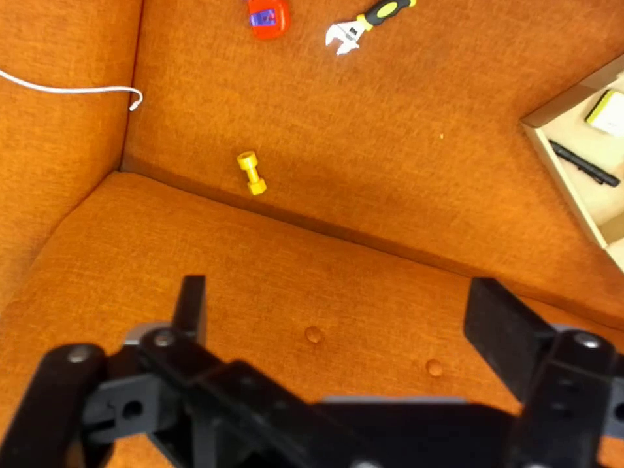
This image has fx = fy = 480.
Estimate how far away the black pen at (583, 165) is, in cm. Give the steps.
Real span ≈ 12.2 cm
Edges: (551, 147), (616, 185)
Apparent span = √((616 − 551)² + (185 − 147)²) = 75 px
Depth = focal length × real span / apparent span = 480 × 12.2 / 75 = 78.1 cm
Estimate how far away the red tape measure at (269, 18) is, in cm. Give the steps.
Real span ≈ 5.8 cm
Edges: (249, 18), (289, 18)
Apparent span = 289 − 249 = 40 px
Depth = focal length × real span / apparent span = 480 × 5.8 / 40 = 69.6 cm
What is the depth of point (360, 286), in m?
0.761
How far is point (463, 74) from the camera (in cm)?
72.9
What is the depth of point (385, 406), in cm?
9.6
